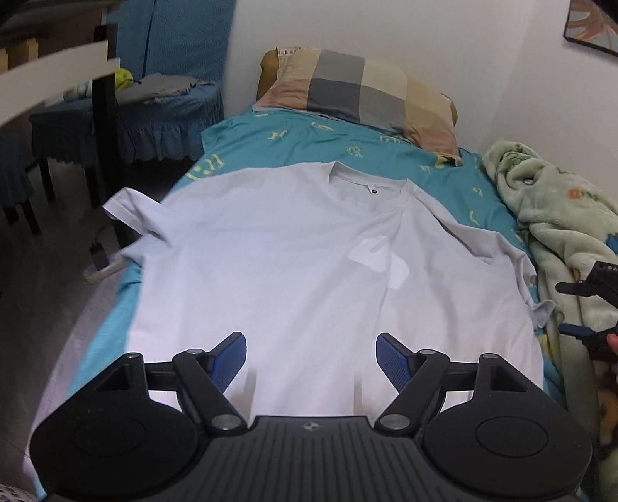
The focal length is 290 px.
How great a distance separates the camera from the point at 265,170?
0.478m

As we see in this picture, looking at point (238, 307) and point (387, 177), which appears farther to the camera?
point (387, 177)

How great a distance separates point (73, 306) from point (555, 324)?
1.189m

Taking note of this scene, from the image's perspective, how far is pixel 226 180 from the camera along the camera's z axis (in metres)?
0.434

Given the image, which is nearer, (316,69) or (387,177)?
(387,177)

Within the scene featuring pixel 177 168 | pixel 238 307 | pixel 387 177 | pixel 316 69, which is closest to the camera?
pixel 238 307

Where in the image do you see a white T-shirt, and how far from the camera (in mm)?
(294, 278), 311 mm

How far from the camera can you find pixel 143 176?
3.694 ft

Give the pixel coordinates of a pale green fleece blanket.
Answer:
(559, 224)

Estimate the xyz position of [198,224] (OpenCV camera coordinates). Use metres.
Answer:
(-0.145, -0.058, 0.350)

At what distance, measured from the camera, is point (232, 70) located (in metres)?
1.072

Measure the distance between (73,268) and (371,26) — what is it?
1.518 meters

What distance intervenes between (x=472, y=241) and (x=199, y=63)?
127.9 cm

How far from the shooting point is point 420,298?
1.030 ft

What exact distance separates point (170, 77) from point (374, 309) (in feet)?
3.893

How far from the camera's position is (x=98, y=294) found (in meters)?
0.710

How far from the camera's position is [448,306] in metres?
0.305

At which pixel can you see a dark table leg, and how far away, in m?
(102, 116), 0.514 m

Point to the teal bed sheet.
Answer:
(294, 143)

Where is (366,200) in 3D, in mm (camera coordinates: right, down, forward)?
(99, -122, 501)

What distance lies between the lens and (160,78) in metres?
0.855

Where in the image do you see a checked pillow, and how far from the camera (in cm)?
[359, 90], 86.9 cm
